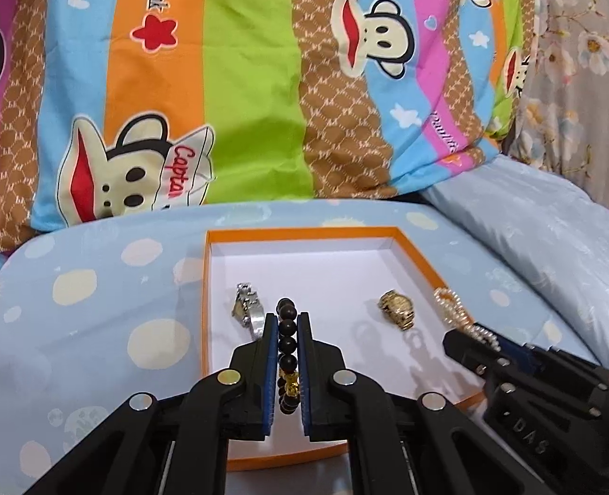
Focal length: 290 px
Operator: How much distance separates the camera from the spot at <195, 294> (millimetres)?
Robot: 230
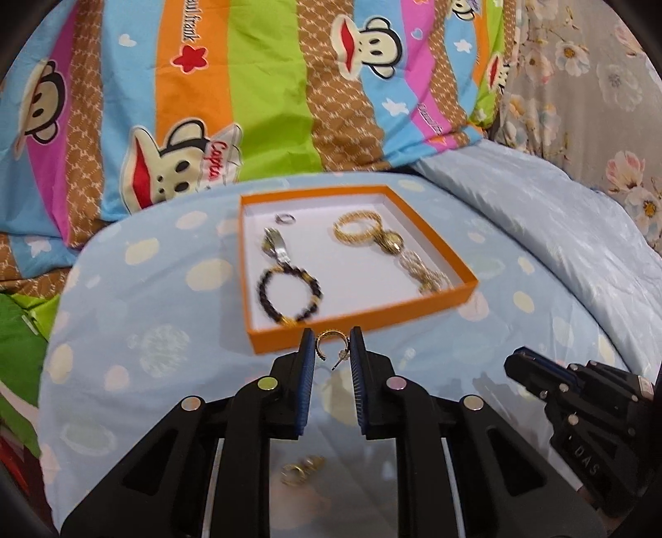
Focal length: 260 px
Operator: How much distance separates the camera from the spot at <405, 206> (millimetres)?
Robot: 313
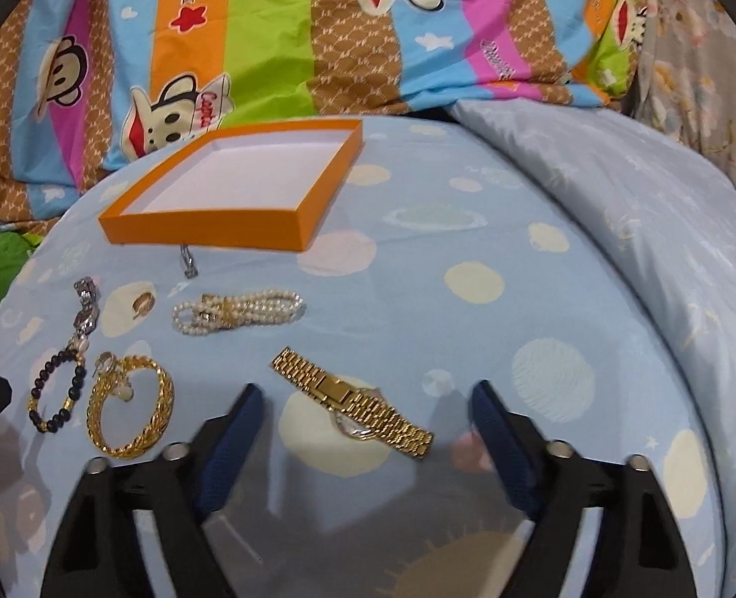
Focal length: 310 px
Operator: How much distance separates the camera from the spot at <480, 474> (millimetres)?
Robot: 101
